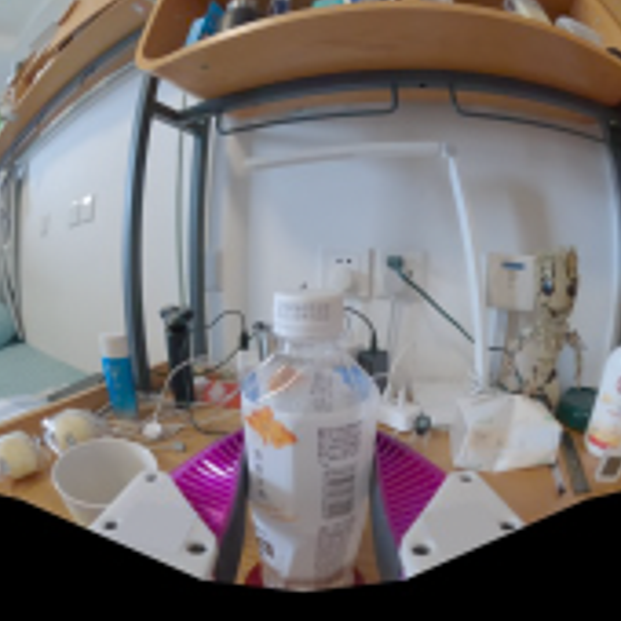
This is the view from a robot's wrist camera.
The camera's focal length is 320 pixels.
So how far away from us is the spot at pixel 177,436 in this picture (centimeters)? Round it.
37 centimeters

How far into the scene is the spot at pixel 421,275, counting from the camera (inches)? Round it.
20 inches

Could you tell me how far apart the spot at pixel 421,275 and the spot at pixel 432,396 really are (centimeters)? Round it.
19 centimeters

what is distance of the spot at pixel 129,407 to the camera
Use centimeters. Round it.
38 centimeters

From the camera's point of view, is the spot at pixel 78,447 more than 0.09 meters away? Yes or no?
yes

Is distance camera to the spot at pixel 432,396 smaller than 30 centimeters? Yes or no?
no

